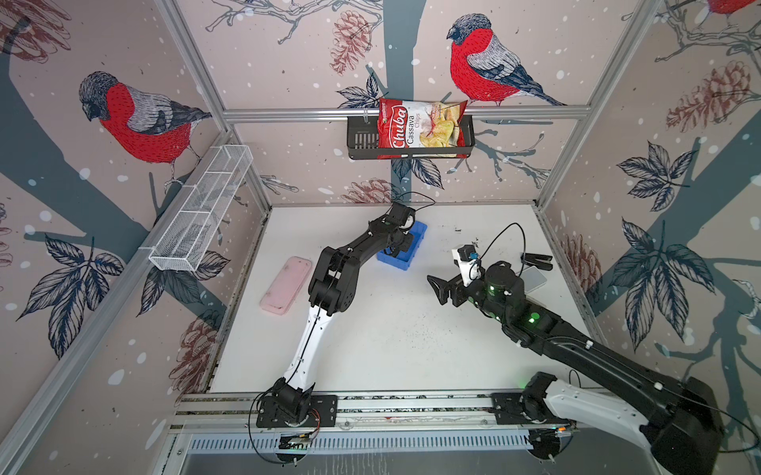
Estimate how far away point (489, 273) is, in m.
0.585
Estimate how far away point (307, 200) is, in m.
1.270
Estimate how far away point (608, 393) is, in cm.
47.8
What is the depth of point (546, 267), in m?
1.007
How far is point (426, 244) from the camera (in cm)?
109.9
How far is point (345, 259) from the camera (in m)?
0.659
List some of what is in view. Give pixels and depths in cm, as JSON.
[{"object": "black stapler", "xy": [539, 261], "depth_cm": 102.1}]
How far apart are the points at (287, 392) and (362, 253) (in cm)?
35.6
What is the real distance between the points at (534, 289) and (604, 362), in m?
0.503
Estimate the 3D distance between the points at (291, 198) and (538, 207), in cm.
107.8
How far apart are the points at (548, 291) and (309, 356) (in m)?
0.794
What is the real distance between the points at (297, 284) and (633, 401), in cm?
86.3
